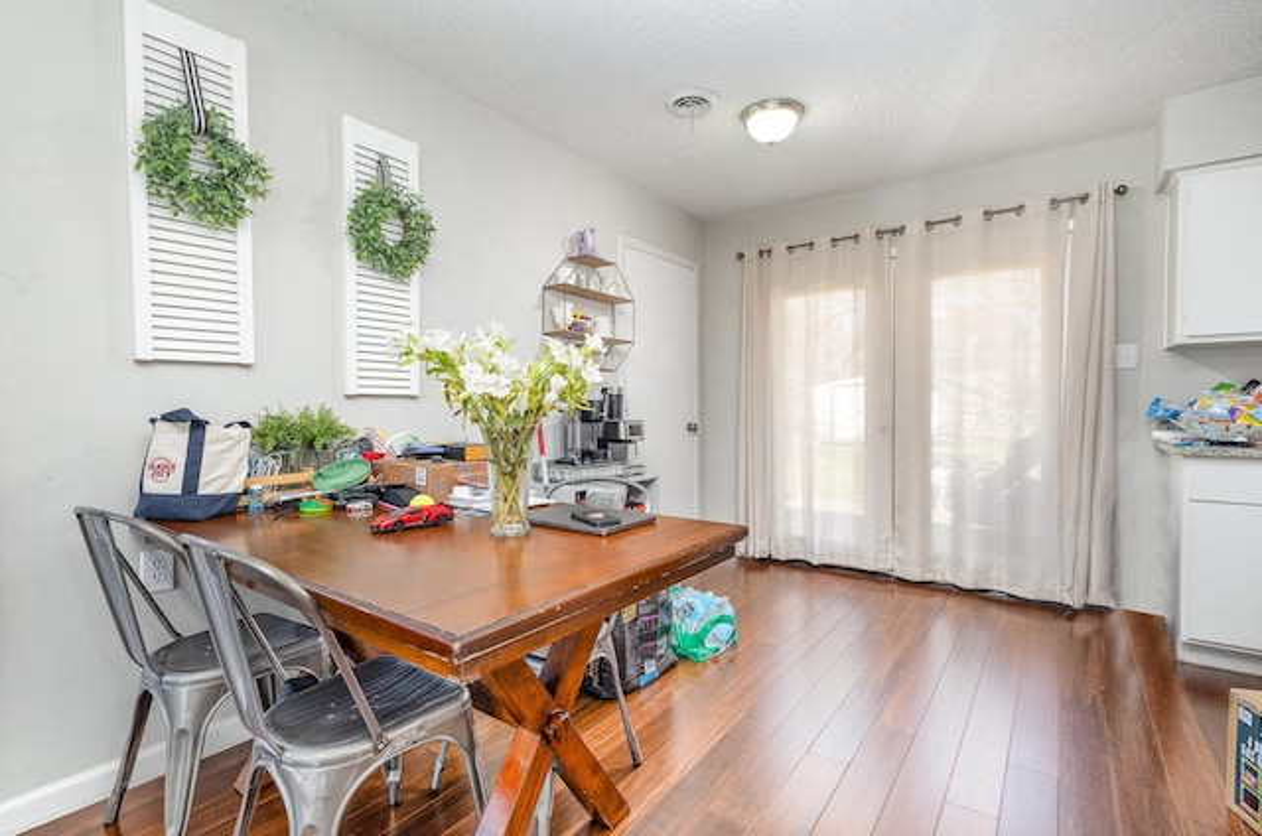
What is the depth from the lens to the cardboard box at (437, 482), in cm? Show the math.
Edges: (376, 477), (487, 482)
True size across the view ≈ 36.4 cm
Size in the image = √((487 − 376)² + (482 − 477)²) = 111 px
Focal length ≈ 590 px
Distance = focal length × true size ÷ size in the image = 590 × 36.4 ÷ 111 = 193.5 cm
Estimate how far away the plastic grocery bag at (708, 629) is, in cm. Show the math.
Edges: (698, 588), (698, 662)
True size across the view ≈ 33.1 cm
Size in the image = 662 − 588 = 74 px
Distance = focal length × true size ÷ size in the image = 590 × 33.1 ÷ 74 = 263.9 cm
